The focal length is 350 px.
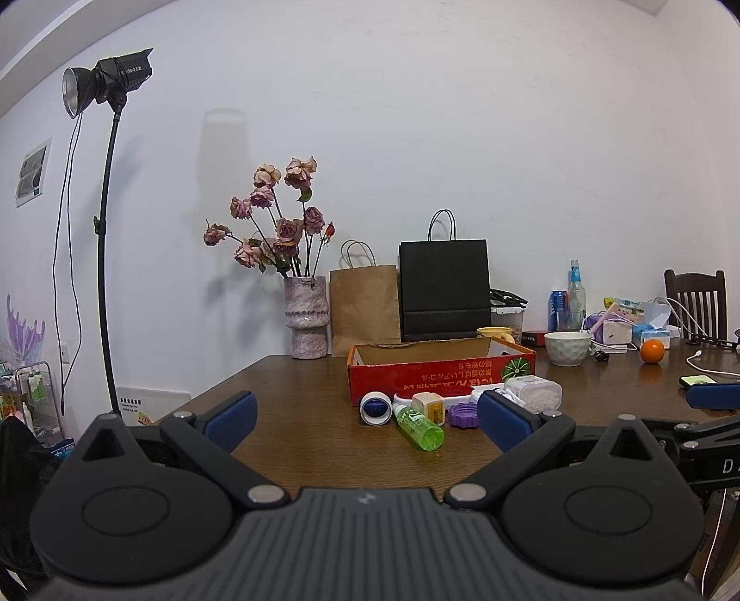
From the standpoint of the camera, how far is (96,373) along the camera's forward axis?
116.4 centimetres

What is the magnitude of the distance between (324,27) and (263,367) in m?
1.300

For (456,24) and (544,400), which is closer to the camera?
(544,400)

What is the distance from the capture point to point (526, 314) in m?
1.061

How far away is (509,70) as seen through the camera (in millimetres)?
1011

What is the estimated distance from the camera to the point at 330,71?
105.2 cm

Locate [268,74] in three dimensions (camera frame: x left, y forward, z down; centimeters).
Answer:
(38.1, 106.4, -89.4)

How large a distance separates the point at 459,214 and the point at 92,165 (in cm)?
162.5

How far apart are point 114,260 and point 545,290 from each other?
1645 millimetres

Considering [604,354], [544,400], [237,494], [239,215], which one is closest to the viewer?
[237,494]

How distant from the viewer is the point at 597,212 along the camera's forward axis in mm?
1018

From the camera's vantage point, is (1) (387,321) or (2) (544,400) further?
(1) (387,321)

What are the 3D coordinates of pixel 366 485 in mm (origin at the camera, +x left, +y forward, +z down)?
(2, 311, 176)

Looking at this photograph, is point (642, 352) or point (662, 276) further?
point (662, 276)

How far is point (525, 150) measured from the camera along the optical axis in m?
1.026

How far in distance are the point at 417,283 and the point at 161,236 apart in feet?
3.128

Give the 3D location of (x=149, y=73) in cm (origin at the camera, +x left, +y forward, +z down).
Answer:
(73.1, 77.4, -78.1)

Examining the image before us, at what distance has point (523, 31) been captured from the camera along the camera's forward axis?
0.993 meters

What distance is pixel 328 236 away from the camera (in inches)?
34.08

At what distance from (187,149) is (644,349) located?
5.214 ft

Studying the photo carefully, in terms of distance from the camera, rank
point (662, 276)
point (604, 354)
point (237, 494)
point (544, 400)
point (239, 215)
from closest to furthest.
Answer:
point (237, 494)
point (544, 400)
point (604, 354)
point (239, 215)
point (662, 276)

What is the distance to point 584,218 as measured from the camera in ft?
3.358

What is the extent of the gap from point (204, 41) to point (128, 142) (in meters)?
0.566
